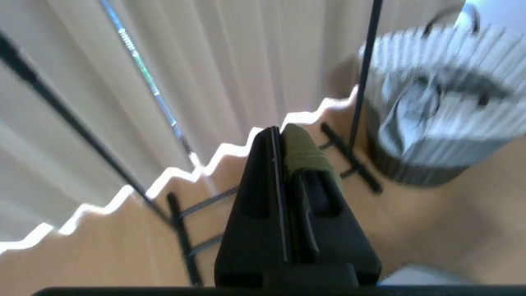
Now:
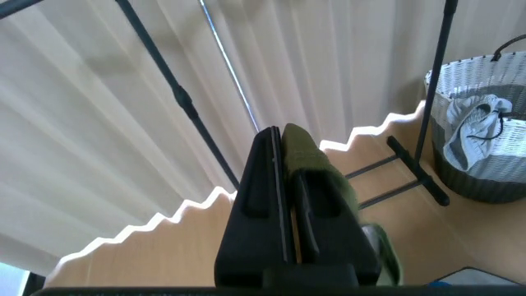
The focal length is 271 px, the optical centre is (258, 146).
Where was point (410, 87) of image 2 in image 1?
[344, 69]
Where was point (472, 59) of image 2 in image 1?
[404, 35]
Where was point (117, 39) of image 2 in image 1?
out of view
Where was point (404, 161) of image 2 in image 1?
[339, 148]
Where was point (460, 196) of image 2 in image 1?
[393, 182]
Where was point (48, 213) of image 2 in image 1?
out of view
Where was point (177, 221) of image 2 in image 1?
[70, 232]
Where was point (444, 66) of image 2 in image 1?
[377, 40]
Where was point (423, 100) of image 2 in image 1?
[357, 85]
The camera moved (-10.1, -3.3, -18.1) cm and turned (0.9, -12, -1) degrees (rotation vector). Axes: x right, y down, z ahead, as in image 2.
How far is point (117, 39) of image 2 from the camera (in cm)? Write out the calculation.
Same point in image 1: out of view, so can't triangulate
Estimated depth ≈ 77.3 cm
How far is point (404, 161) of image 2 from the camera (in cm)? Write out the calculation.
Same point in image 1: (339, 148)
Lens distortion: small
With the camera's turn undone = (339, 148) rotated by (-0.9, 12, 1) degrees = (406, 155)
Shift in y = 155 - 161 = -6 px, too small to triangulate
Estimated depth ≈ 122.4 cm
